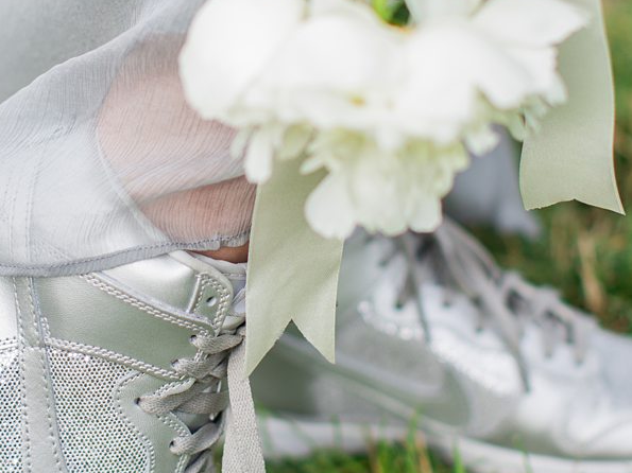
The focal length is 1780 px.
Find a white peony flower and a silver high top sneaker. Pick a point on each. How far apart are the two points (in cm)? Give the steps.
White peony flower: pixel (376, 80), depth ≈ 52.7 cm
Silver high top sneaker: pixel (67, 459), depth ≈ 75.8 cm
Gap across the image ≈ 19.2 cm
Depth gap = 75.8 - 52.7 = 23.1 cm
Distance = √(gap across the image² + depth gap²) = √(19.2² + 23.1²) = 30.0 cm
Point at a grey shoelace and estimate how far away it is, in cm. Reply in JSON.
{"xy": [203, 443], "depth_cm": 78.1}
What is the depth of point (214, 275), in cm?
72.9
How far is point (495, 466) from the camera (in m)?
0.91
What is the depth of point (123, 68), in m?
0.71
